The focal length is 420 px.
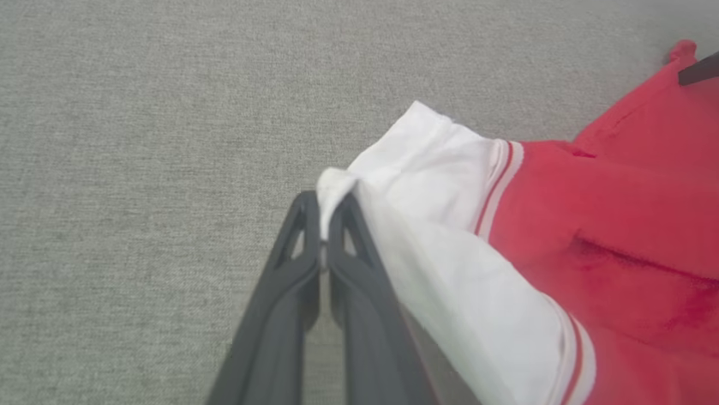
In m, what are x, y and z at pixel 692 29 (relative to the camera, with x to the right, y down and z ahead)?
(0.316, -0.163, 0.385)

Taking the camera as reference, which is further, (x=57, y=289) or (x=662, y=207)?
(x=662, y=207)

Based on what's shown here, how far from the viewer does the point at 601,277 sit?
0.206m

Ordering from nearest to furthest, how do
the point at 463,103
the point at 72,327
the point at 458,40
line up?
the point at 72,327
the point at 463,103
the point at 458,40

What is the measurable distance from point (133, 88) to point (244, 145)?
0.235ft

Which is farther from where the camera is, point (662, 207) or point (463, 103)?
point (463, 103)

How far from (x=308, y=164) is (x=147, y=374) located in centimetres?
11.3

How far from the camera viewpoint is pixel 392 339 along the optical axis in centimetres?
6.6

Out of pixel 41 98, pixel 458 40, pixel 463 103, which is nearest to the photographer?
pixel 41 98

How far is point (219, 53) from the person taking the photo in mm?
239

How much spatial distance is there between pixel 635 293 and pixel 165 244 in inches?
8.61

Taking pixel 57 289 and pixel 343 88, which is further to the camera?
pixel 343 88

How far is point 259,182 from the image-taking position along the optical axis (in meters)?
0.199

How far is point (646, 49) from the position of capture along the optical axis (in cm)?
34.0

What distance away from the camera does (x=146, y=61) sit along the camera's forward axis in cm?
22.6

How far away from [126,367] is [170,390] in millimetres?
19

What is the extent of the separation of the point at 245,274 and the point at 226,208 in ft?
0.108

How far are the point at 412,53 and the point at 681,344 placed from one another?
21.3 centimetres

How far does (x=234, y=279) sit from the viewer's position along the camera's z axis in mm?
175

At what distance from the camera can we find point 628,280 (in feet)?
0.682

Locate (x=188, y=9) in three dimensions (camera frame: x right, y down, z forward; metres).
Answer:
(-0.113, -0.127, 0.260)

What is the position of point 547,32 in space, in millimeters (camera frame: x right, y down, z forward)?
(147, -134, 322)

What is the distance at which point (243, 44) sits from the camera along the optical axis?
0.815 feet
